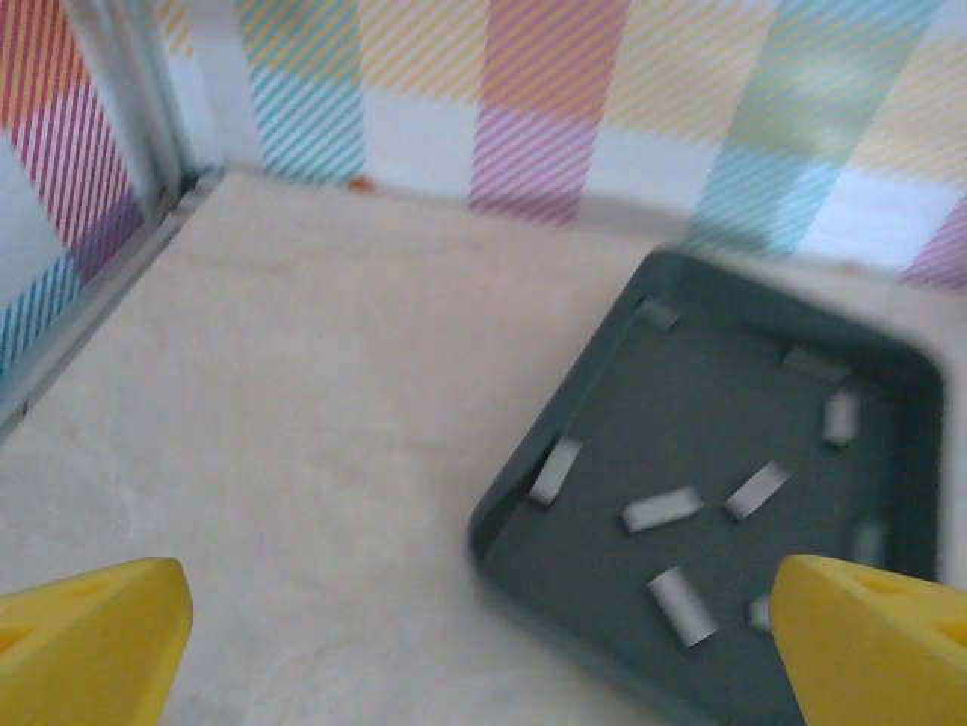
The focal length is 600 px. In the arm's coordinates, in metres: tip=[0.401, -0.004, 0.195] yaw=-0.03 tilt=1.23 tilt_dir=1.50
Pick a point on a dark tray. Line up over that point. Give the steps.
Dark tray: pixel (692, 404)
Going straight down, the gripper lands: below the picture
Error right in the picture ≈ 0.147 m
Error up in the picture ≈ 0.189 m
Picture right, in the arm's axes = (cos(yaw), sin(yaw)) = (cos(-0.03), sin(-0.03)) = (1.000, -0.030)
Picture up, in the arm's axes = (-sin(yaw), cos(yaw)) = (0.030, 1.000)
Move = error right × picture right + error up × picture up = 0.147 × (1.000, -0.030) + 0.189 × (0.030, 1.000) = (0.153, 0.185) m
Goal = tip + move = (0.401, -0.004) + (0.153, 0.185) = (0.554, 0.181) m
Distance to move = √(0.153² + 0.185²) = 0.240 m
Lined up to begin with (within 0.02 m)? 0.240 ≥ 0.02, so no
